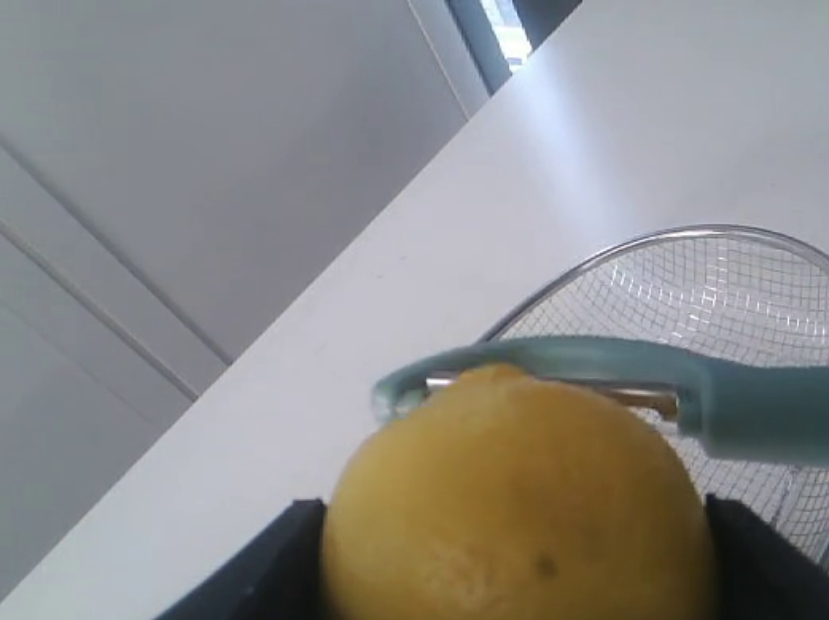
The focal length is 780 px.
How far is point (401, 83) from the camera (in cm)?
122.2
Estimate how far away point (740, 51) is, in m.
0.646
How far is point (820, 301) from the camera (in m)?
0.356
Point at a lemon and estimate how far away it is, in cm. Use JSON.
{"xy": [517, 557], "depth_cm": 8.9}
